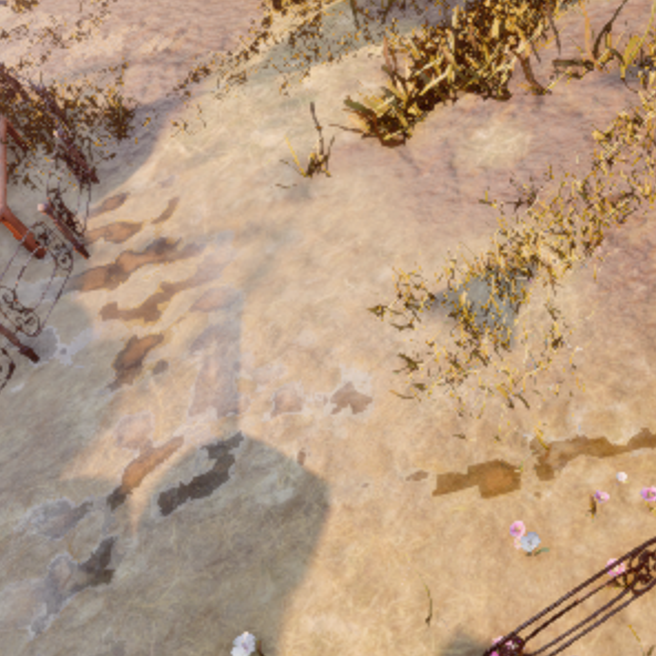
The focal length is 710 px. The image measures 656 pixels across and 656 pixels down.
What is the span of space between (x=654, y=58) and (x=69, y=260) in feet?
28.9

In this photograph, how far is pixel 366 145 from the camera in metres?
10.7

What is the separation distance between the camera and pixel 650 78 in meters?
9.19

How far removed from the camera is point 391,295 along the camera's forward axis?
8.51 meters

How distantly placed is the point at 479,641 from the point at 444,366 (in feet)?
9.68

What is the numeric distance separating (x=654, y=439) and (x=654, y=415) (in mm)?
264

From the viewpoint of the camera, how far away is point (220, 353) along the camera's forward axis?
898 cm

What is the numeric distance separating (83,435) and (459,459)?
4.68 m

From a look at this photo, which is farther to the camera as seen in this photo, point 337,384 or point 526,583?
point 337,384

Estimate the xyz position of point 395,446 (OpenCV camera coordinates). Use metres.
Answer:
(0.70, 1.21, 7.00)

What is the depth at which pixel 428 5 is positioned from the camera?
13023mm

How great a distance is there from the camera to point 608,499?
5.42m

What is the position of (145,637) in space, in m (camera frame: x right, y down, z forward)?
(-1.65, 2.89, 6.67)

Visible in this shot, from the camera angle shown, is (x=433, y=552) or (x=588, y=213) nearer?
(x=433, y=552)

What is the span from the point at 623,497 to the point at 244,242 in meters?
6.48

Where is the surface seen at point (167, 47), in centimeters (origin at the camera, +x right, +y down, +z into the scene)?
(-287, -526, 1540)

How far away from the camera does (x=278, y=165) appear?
11219mm

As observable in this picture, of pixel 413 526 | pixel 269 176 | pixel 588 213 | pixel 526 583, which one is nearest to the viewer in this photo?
pixel 526 583

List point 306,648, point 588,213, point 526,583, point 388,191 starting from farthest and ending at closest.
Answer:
point 388,191 > point 588,213 > point 306,648 > point 526,583

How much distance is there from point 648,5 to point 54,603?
11120 mm

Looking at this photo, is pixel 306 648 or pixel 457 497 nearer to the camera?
pixel 306 648

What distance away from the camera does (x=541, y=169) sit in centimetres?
895

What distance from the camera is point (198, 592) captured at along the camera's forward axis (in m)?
6.76
